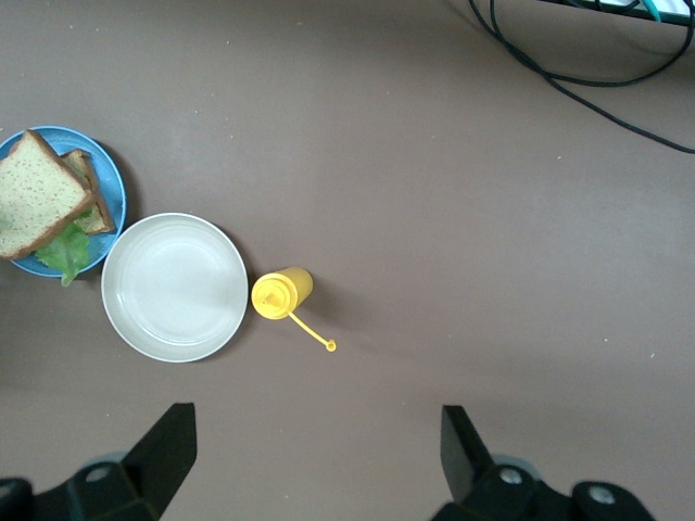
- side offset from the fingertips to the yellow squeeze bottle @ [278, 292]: 58 millimeters left
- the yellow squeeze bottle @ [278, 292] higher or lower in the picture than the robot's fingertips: higher
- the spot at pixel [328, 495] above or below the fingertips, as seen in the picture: below
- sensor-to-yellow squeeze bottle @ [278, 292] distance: 421 millimeters
